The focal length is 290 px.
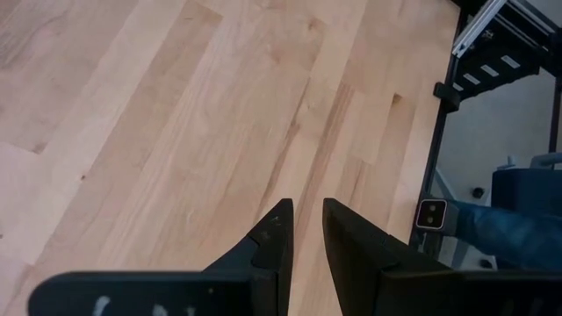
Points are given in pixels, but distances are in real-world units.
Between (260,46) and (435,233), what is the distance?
35.2cm

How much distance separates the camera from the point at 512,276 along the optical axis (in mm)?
34

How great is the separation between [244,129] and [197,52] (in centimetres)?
11.4

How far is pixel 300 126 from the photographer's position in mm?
389

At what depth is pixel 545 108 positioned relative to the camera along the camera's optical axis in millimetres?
1911

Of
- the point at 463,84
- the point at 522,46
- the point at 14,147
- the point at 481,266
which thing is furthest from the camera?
the point at 481,266

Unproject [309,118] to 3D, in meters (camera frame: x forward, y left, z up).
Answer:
(0.395, -0.036, 0.059)

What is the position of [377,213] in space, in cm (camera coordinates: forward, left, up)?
(40.8, -13.5, -7.6)

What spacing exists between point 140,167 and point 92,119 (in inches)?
2.81

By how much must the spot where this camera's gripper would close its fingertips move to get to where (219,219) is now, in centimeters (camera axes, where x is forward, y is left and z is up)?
(22.6, 8.6, -5.0)

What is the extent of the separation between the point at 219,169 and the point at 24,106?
208mm

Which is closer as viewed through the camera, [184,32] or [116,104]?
[116,104]

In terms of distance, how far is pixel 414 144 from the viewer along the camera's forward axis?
1.477 feet

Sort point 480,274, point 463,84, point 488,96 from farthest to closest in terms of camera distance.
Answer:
point 488,96, point 463,84, point 480,274

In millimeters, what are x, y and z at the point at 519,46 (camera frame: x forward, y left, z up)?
(567, -476, 229)

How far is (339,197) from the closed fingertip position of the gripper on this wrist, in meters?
0.291

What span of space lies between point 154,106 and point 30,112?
0.387ft

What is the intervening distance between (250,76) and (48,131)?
232mm

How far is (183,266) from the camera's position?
31.5 cm

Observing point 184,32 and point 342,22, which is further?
point 342,22

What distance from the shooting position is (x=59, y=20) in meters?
0.311

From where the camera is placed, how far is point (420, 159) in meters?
0.449

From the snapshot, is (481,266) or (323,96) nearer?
(323,96)

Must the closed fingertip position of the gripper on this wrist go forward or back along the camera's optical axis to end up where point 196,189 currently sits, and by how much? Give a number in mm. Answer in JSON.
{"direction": "forward", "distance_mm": 222}

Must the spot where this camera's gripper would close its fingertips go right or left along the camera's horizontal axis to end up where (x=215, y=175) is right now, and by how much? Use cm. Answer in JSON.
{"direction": "left", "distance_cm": 9.1}

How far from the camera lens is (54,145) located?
292mm

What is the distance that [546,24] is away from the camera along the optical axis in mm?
597
